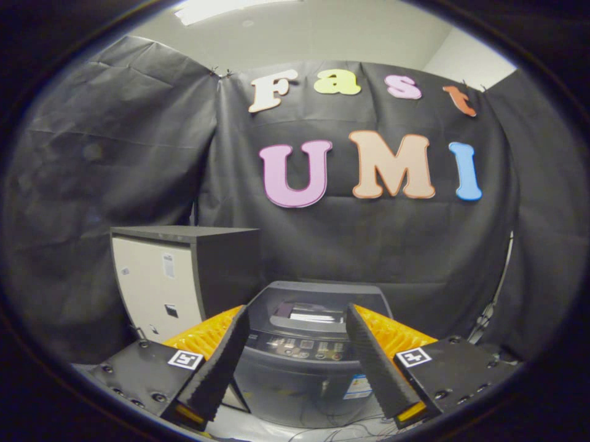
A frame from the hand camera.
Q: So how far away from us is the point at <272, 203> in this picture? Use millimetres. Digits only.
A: 812
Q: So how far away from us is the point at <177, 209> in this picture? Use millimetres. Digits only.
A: 735
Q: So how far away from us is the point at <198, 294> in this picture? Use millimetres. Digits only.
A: 304
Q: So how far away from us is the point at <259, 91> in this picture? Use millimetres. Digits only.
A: 833
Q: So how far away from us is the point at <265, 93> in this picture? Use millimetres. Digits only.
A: 823
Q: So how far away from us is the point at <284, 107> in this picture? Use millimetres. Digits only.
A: 804
